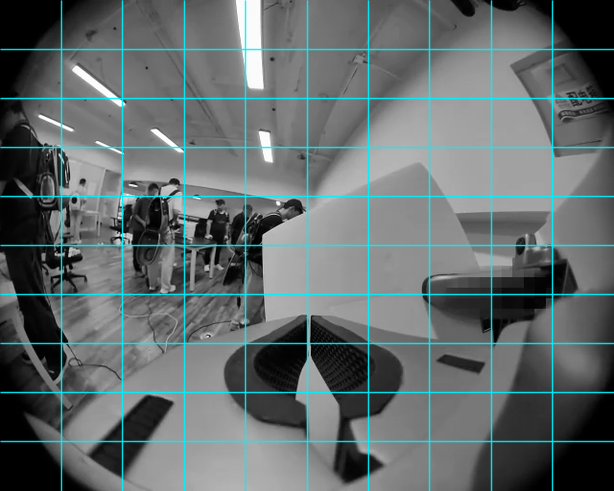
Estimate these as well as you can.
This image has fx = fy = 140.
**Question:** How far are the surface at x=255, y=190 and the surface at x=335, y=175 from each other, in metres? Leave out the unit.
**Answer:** 2.63

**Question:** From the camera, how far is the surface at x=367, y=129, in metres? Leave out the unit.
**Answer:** 1.57

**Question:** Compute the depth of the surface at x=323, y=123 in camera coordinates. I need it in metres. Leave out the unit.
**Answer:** 2.14

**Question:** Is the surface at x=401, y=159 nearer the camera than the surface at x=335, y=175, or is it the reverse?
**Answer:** surface at x=401, y=159

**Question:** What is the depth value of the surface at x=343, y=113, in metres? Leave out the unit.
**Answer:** 1.73

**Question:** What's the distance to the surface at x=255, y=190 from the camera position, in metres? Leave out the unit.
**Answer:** 4.18

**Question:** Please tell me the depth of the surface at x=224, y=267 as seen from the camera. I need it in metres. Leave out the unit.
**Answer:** 3.19

